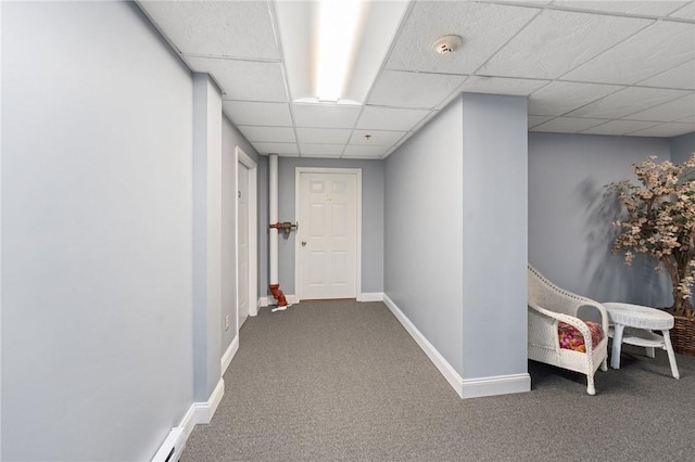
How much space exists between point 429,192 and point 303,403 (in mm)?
2067

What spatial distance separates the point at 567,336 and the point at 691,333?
5.54 ft

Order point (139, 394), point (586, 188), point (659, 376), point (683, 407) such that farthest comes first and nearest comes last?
point (586, 188) > point (659, 376) > point (683, 407) > point (139, 394)

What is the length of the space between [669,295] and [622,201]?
1429 mm

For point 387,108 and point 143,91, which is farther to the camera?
point 387,108

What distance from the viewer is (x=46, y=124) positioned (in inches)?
33.3

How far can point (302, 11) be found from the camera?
55.1 inches

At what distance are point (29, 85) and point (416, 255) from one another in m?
2.93

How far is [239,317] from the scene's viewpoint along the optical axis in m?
3.30

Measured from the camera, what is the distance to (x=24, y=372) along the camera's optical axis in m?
0.78

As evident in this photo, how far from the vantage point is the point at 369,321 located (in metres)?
3.68

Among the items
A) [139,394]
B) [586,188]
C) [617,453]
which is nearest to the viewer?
[139,394]

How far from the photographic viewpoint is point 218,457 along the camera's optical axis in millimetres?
1592

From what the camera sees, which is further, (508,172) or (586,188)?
(586,188)

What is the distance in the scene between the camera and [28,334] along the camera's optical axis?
793 millimetres

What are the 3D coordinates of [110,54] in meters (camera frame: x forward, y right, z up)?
(1.11, -0.91, 0.68)

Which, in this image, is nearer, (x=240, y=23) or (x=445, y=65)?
(x=240, y=23)

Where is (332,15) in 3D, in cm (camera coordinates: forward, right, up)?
(144, -7, 108)

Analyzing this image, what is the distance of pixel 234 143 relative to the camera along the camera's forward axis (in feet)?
9.28

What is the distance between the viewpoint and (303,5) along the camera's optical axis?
137 centimetres

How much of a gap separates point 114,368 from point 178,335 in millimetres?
525

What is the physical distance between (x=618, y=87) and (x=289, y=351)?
3.40 metres

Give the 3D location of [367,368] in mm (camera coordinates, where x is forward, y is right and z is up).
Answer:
(2531, 176, -1203)
